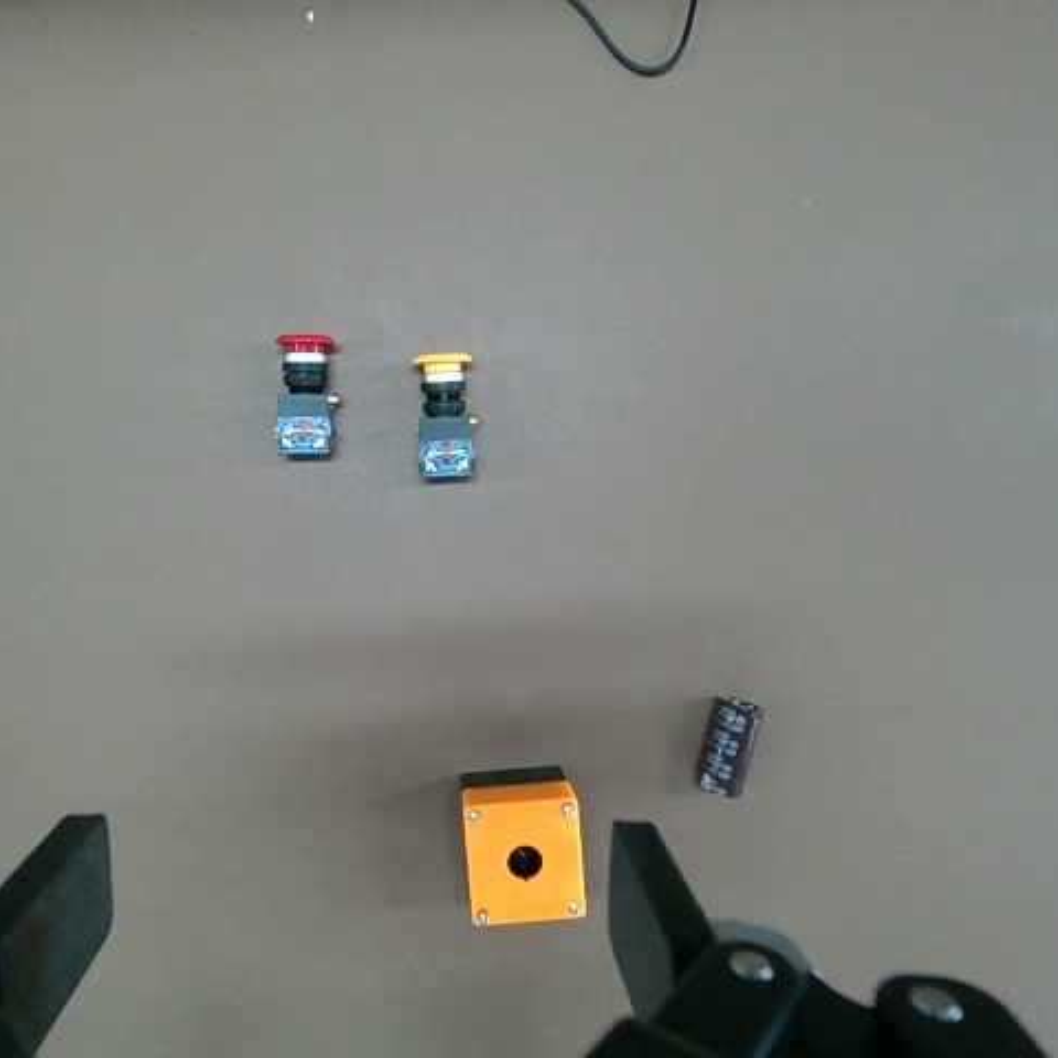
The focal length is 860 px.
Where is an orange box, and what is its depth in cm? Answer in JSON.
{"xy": [519, 810], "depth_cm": 52.9}
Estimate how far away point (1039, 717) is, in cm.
58.5
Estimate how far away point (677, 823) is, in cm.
59.2
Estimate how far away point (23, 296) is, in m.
0.574
